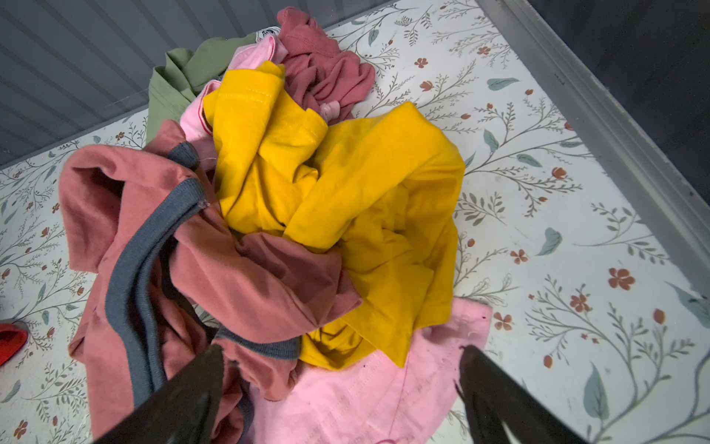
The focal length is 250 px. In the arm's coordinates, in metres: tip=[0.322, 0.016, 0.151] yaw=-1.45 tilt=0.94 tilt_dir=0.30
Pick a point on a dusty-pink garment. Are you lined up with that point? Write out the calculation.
Dusty-pink garment: at (346, 406)
Where the gripper would land if lowered vertically: (376, 351)
Error right in the image ≈ -0.028 m
Error up in the image ≈ -0.036 m
Image right, in the arm's axes = (cos(yaw), sin(yaw)) = (cos(-1.45), sin(-1.45)) = (0.121, -0.993)
Image up, in the arm's axes = (-sin(yaw), cos(yaw)) = (0.993, 0.121)
Move = error right × image right + error up × image up = -0.028 × (0.121, -0.993) + (-0.036) × (0.993, 0.121) = (-0.039, 0.023) m
New position = tip + move = (0.322, 0.016) + (-0.039, 0.023) = (0.283, 0.039) m
Distance to move = √((-0.039)² + 0.023²) = 0.045 m
Lined up (within 0.02 m)? 0.045 ≥ 0.02, so no
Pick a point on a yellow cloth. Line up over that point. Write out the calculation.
Yellow cloth: at (356, 185)
Where the gripper would land if lowered vertically: (376, 351)
Error right in the image ≈ -0.001 m
Error up in the image ≈ 0.107 m
Image right, in the arm's axes = (cos(yaw), sin(yaw)) = (cos(-1.45), sin(-1.45)) = (0.121, -0.993)
Image up, in the arm's axes = (-sin(yaw), cos(yaw)) = (0.993, 0.121)
Move = error right × image right + error up × image up = -0.001 × (0.121, -0.993) + 0.107 × (0.993, 0.121) = (0.106, 0.014) m
New position = tip + move = (0.322, 0.016) + (0.106, 0.014) = (0.428, 0.030) m
Distance to move = √(0.106² + 0.014²) = 0.107 m
Lined up before moving (within 0.02 m)? 0.107 ≥ 0.02, so no
